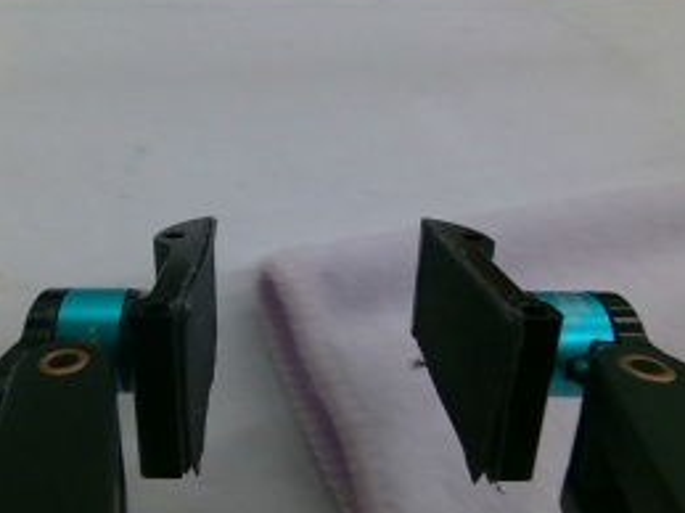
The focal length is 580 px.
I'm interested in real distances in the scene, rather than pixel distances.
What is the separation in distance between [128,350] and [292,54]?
0.15 m

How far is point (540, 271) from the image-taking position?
0.18 metres

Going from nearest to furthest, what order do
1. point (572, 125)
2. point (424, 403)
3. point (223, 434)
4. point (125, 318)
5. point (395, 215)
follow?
point (125, 318) < point (223, 434) < point (424, 403) < point (395, 215) < point (572, 125)

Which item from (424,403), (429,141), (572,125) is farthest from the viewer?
(572,125)

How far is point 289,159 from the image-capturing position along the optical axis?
16.8 centimetres

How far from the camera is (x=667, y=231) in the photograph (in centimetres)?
21.4

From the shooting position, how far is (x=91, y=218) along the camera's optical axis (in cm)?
13.3

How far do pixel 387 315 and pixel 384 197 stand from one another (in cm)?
4.1

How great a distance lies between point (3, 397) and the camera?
0.189 ft

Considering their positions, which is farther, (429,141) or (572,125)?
(572,125)

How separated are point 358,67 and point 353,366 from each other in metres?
0.12

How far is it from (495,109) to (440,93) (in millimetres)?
23

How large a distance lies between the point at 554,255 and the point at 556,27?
0.491ft

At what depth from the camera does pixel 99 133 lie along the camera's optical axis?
14.9 cm

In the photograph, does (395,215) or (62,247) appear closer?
(62,247)

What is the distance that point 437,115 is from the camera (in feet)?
0.68

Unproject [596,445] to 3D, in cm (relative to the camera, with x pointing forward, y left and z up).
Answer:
(7.3, -3.0, -2.2)

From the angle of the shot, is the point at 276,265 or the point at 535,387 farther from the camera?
the point at 276,265

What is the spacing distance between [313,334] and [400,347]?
22 millimetres

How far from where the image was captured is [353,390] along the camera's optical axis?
13.3 centimetres

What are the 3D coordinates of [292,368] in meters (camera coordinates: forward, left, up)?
(0.130, 0.012, -0.025)

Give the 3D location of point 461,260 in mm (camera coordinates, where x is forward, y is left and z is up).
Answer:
(90, -18, -1)

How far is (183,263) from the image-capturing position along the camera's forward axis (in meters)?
0.08
